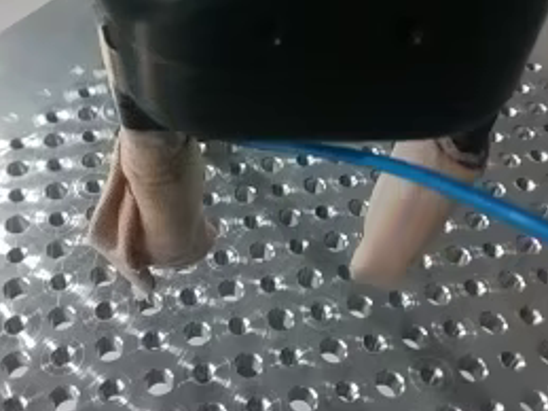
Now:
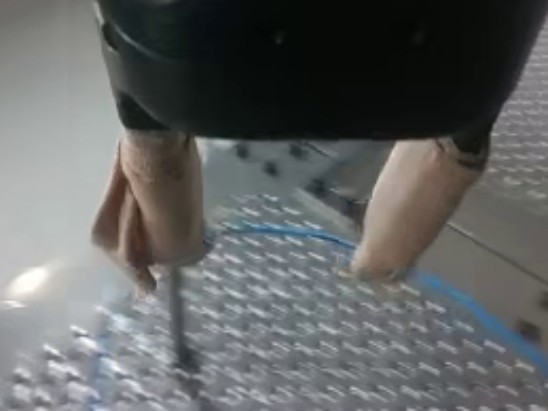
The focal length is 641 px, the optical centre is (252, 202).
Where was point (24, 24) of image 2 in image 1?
out of view
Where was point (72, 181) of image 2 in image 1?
out of view
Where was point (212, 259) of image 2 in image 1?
hidden
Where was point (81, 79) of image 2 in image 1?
out of view
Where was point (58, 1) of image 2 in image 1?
out of view
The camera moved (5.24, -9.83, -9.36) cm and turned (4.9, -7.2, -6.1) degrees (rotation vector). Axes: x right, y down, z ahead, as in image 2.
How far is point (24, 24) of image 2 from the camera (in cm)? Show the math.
In image 1: out of view, so can't triangulate
Depth by eye ≈ 62.8 cm
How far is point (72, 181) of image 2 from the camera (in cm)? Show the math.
In image 1: out of view, so can't triangulate
Depth by eye ≈ 47.2 cm
